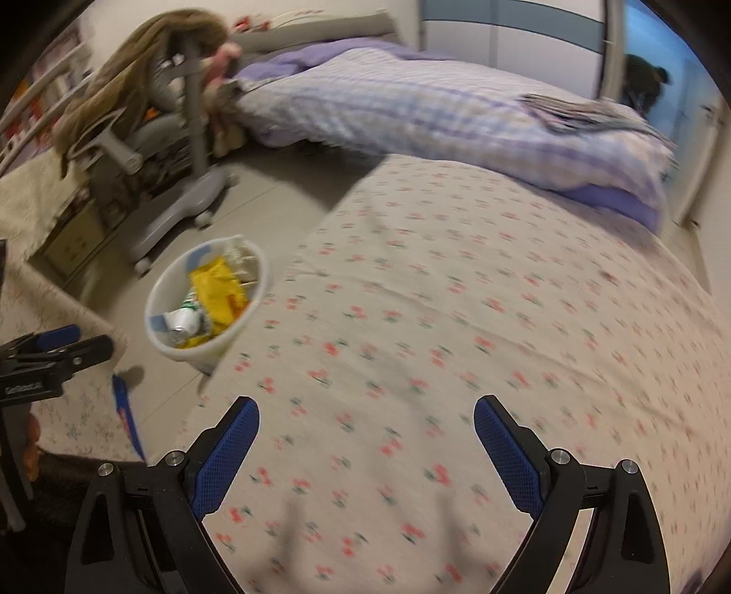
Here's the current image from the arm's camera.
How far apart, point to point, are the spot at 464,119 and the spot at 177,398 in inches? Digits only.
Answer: 34.0
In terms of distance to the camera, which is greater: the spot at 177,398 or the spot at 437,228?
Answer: spot at 177,398
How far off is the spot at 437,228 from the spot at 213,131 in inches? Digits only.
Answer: 61.4
